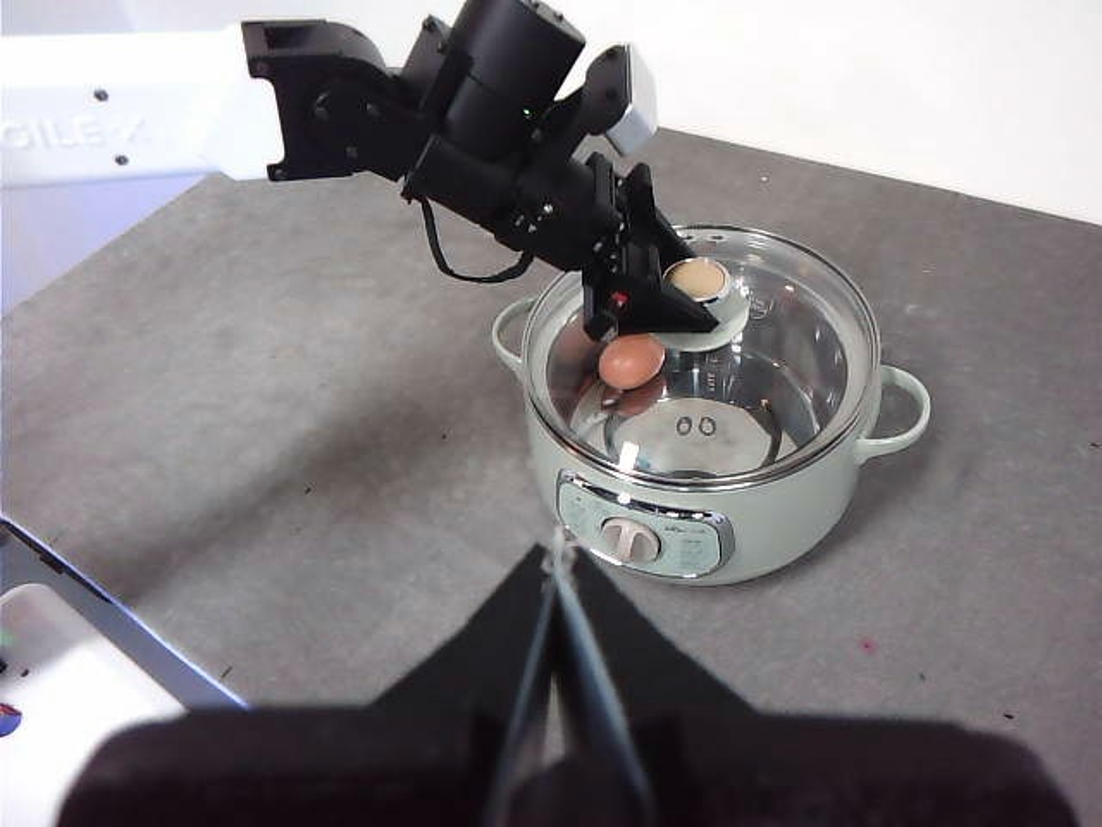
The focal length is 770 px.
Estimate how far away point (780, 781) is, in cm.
5.3
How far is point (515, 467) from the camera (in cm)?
64.7
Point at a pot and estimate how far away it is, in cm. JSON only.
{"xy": [775, 500], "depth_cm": 47.2}
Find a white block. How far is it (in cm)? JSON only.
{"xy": [68, 688], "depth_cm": 56.4}
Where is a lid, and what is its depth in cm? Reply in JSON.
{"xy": [775, 364], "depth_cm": 60.5}
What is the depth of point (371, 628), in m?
0.569
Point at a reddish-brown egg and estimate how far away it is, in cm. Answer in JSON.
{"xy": [632, 359], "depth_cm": 59.8}
